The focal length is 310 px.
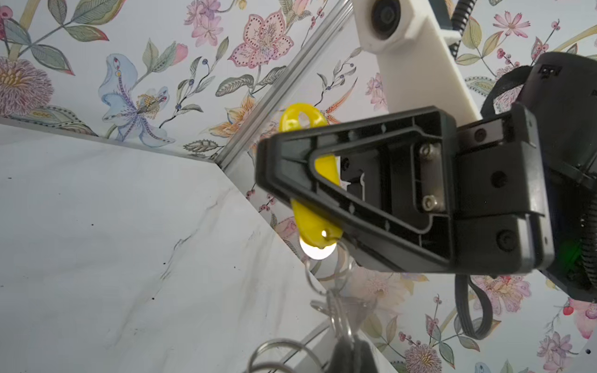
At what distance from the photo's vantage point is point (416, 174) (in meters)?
0.129

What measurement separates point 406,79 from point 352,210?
9.2 cm

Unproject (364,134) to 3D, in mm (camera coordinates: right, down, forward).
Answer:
(27, -20, 122)

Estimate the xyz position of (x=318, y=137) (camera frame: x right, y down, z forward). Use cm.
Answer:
(0.8, -1.6, 11.0)

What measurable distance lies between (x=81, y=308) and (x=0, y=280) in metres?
0.064

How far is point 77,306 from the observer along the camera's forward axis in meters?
0.343

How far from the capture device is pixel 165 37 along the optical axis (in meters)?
0.577

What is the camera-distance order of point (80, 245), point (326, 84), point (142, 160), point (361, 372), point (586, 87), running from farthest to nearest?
1. point (326, 84)
2. point (142, 160)
3. point (80, 245)
4. point (586, 87)
5. point (361, 372)

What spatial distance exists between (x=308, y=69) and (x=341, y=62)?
0.309 ft

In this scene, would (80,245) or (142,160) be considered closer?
(80,245)

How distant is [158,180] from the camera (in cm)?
61.1

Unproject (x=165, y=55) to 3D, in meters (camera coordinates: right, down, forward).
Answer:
(-0.226, -0.218, 0.601)

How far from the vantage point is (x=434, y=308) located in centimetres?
70.4

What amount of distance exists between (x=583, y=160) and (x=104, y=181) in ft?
1.852

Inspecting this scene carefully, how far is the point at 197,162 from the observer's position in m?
0.776

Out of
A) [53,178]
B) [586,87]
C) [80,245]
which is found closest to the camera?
[586,87]

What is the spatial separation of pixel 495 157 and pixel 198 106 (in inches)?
27.71

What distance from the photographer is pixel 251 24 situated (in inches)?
26.65

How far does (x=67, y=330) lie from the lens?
322 millimetres

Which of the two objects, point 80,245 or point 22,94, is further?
point 22,94

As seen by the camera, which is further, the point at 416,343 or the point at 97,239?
the point at 416,343

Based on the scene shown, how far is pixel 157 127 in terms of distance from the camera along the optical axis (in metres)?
0.703

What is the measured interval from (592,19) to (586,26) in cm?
1.9
